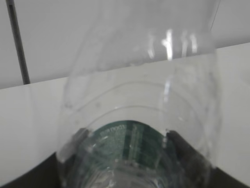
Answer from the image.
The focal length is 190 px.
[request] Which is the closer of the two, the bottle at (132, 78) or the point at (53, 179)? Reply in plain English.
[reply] For the bottle at (132, 78) versus the point at (53, 179), closer to the camera is the point at (53, 179).
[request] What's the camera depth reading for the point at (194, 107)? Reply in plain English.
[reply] From where the picture was taken, the point at (194, 107) is about 27.8 centimeters away.
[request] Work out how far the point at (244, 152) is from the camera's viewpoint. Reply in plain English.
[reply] In this image, the depth of the point at (244, 152) is roughly 21.1 centimeters.
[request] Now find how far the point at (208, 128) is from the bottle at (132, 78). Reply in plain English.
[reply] Measured in 3D, the distance from the bottle at (132, 78) to the point at (208, 128) is 14.7 centimeters.
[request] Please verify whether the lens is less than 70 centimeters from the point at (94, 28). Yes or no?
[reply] Yes.
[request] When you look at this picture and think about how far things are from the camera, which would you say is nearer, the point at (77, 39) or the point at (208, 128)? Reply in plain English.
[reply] Of the two, the point at (77, 39) and the point at (208, 128), the one nearest the camera is the point at (208, 128).
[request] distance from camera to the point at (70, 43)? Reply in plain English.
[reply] From where the picture was taken, the point at (70, 43) is about 32.6 centimeters away.
